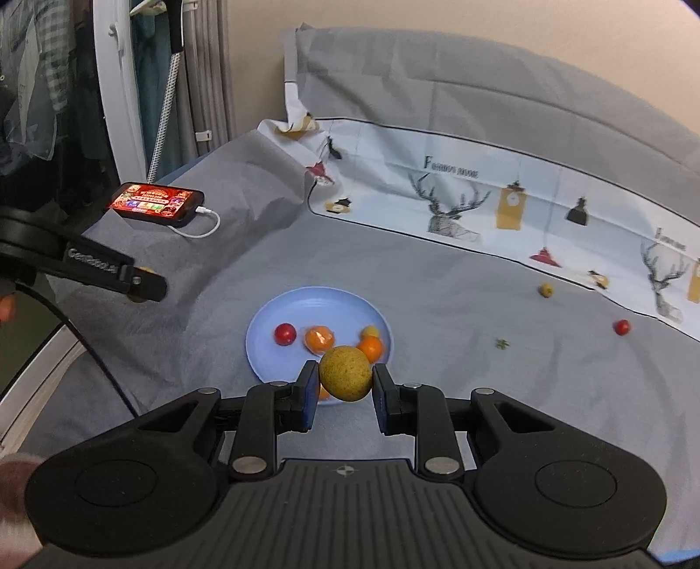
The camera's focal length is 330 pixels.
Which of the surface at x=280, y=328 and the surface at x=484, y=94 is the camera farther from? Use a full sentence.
Given the surface at x=280, y=328 and the surface at x=484, y=94, the farther one from the lens is the surface at x=484, y=94.

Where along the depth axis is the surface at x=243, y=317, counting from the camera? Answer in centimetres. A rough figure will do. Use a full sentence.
The photo places the surface at x=243, y=317 at a depth of 47 centimeters.

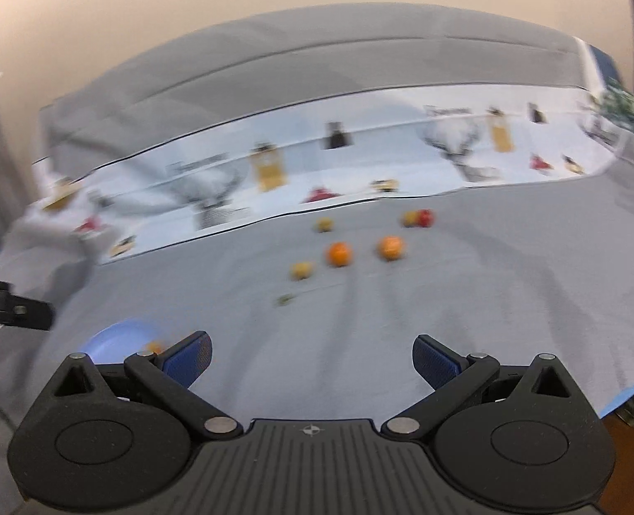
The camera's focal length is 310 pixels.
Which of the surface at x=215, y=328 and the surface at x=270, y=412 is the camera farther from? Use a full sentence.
Given the surface at x=215, y=328 and the surface at x=270, y=412, the farther one from the lens is the surface at x=215, y=328.

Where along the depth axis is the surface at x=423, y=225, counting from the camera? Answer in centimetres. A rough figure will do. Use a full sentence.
The photo places the surface at x=423, y=225 at a depth of 54 centimeters.

